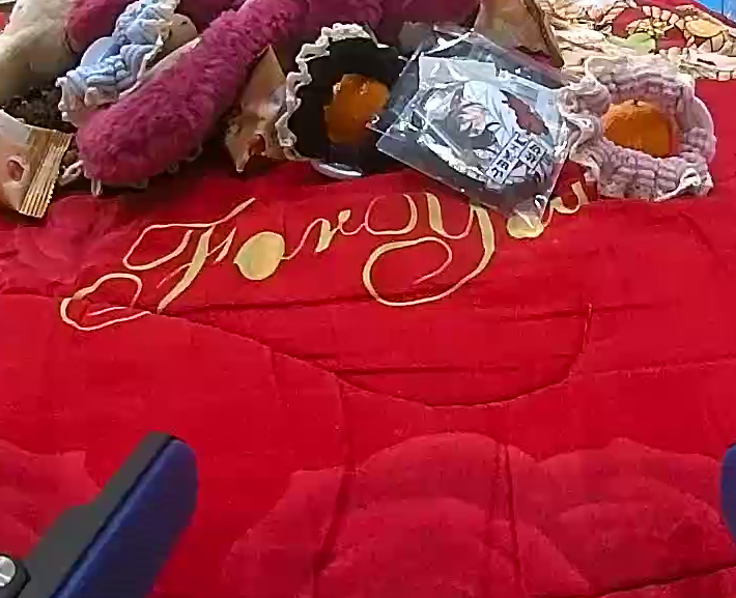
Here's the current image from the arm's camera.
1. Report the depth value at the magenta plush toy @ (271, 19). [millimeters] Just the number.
243
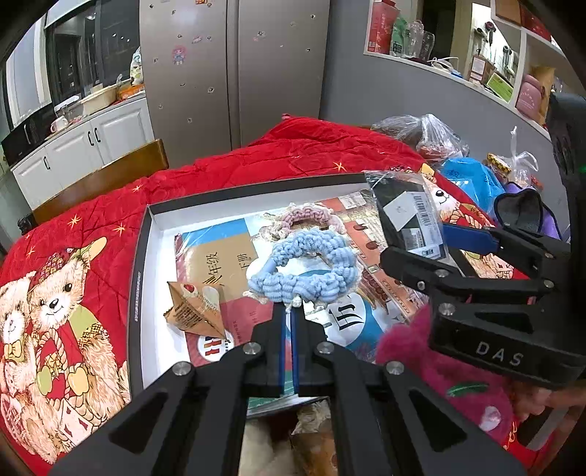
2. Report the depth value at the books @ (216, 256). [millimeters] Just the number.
207
